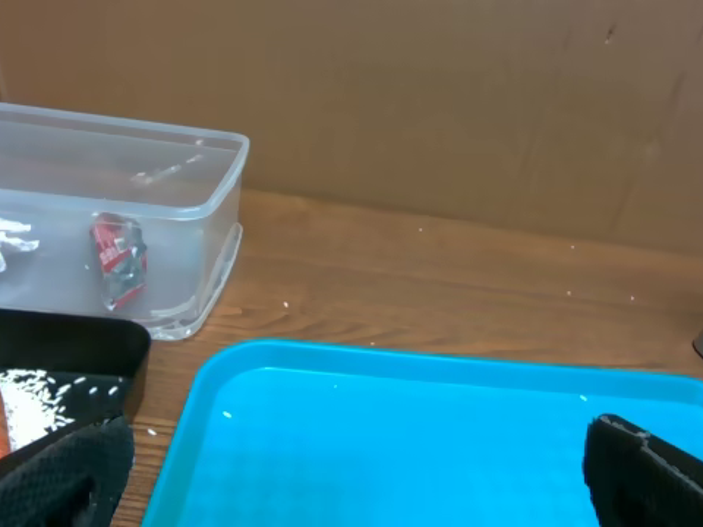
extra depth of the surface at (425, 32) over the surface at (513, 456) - 217 mm
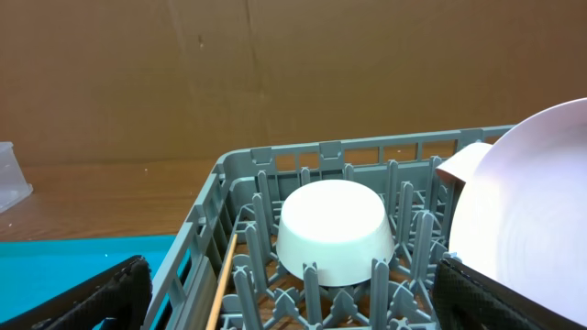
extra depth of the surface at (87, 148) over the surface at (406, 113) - 121 mm
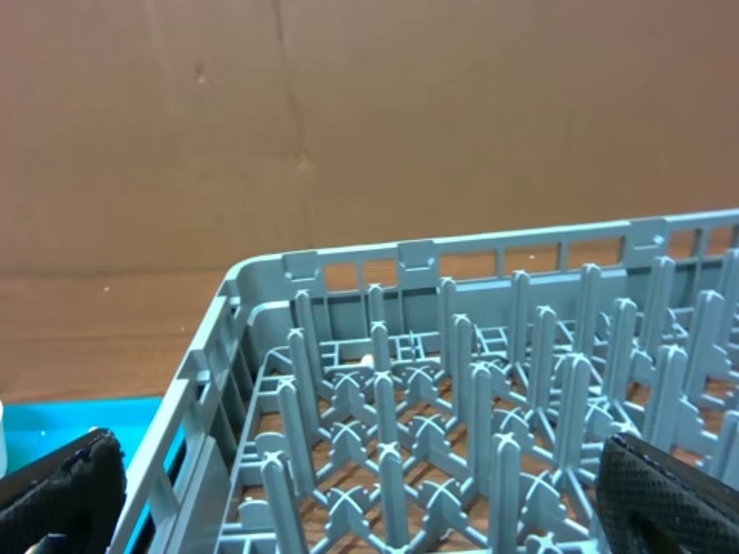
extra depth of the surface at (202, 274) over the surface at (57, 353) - 150 mm
